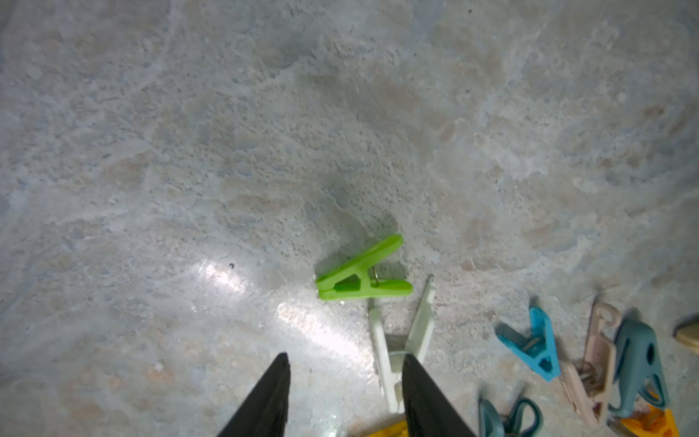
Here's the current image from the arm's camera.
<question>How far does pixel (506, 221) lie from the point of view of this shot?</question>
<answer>13.3 centimeters</answer>
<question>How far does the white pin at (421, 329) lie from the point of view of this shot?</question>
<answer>13.2 centimeters</answer>
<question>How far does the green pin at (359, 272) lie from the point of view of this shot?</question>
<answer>12.0 centimeters</answer>
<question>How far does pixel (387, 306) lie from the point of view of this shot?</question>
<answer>13.6 centimeters</answer>
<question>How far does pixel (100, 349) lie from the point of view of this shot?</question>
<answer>12.1 centimeters</answer>
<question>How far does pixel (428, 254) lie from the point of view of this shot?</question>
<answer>13.2 centimeters</answer>
